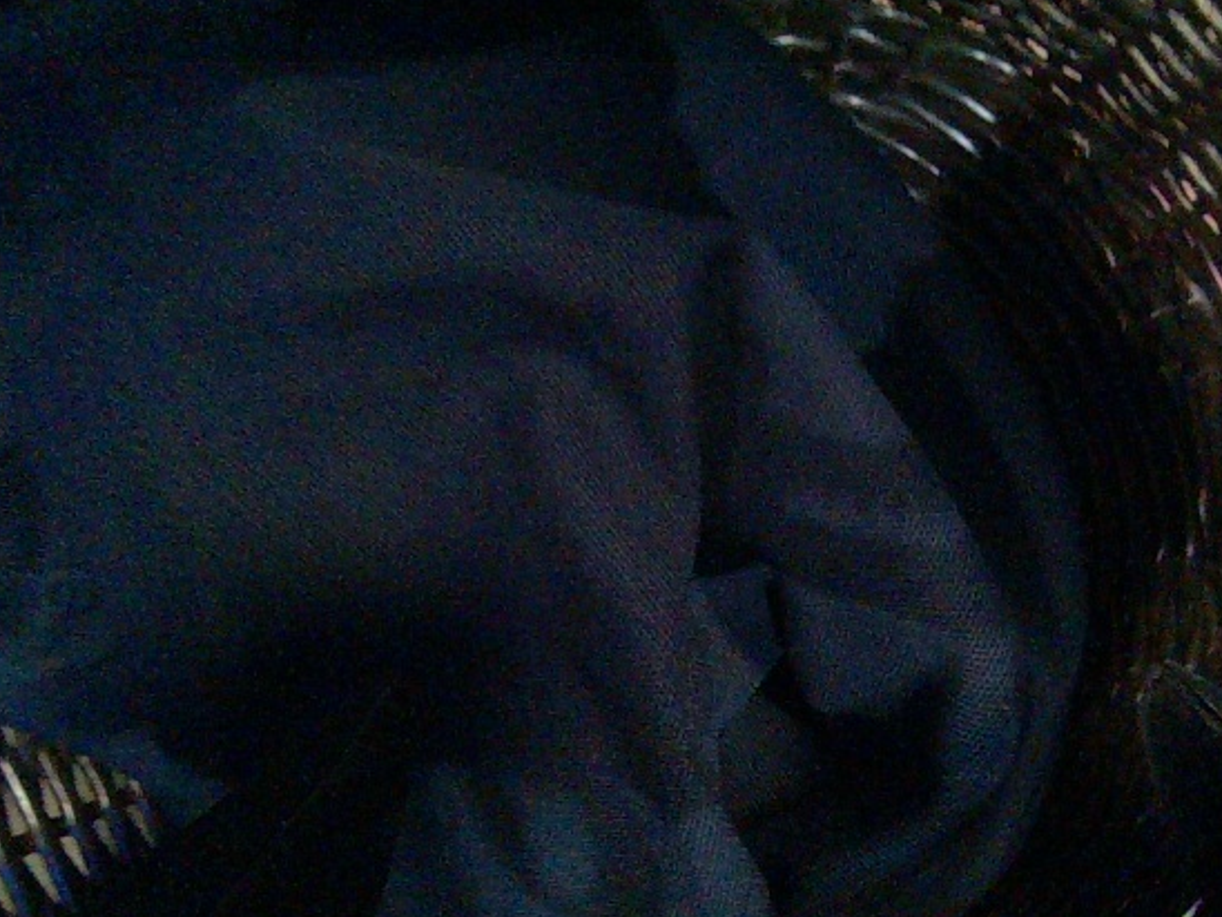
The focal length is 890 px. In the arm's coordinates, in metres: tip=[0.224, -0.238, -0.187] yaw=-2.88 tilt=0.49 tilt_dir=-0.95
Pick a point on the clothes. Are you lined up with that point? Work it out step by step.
Clothes: at (520, 460)
Spot straight below the gripper: (778, 609)
Gap right in the picture ≈ -0.033 m
Gap up in the picture ≈ 0.024 m
Picture right, in the arm's axes = (cos(yaw), sin(yaw)) = (cos(-2.88), sin(-2.88)) = (-0.966, -0.259)
Picture up, in the arm's axes = (-sin(yaw), cos(yaw)) = (0.259, -0.966)
Move = gap right × picture right + gap up × picture up = -0.033 × (-0.966, -0.259) + 0.024 × (0.259, -0.966) = (0.038, -0.015) m
Target = tip + move = (0.224, -0.238) + (0.038, -0.015) = (0.262, -0.253) m
Length of the move = √(0.038² + (-0.015)²) = 0.041 m
Lined up (within 0.02 m)? 0.041 ≥ 0.02, so no
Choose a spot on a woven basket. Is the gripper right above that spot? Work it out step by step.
Woven basket: at (1216, 280)
Spot straight below the gripper: (778, 609)
Gap right in the picture ≈ 0.105 m
Gap up in the picture ≈ 0.071 m
Picture right, in the arm's axes = (cos(yaw), sin(yaw)) = (cos(-2.88), sin(-2.88)) = (-0.966, -0.259)
Picture up, in the arm's axes = (-sin(yaw), cos(yaw)) = (0.259, -0.966)
Move = gap right × picture right + gap up × picture up = 0.105 × (-0.966, -0.259) + 0.071 × (0.259, -0.966) = (-0.083, -0.096) m
Target = tip + move = (0.224, -0.238) + (-0.083, -0.096) = (0.141, -0.334) m
Length of the move = √((-0.083)² + (-0.096)²) = 0.127 m
Lined up (within 0.02 m)? 0.127 ≥ 0.02, so no
